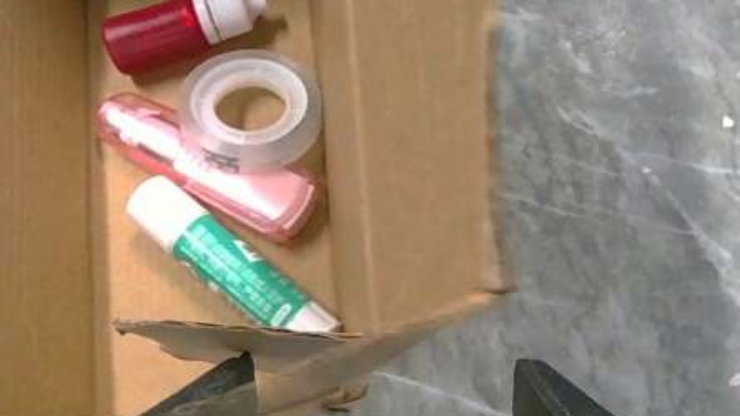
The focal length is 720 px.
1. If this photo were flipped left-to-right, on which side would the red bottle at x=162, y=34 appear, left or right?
Right
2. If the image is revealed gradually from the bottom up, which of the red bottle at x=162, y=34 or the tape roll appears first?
The tape roll
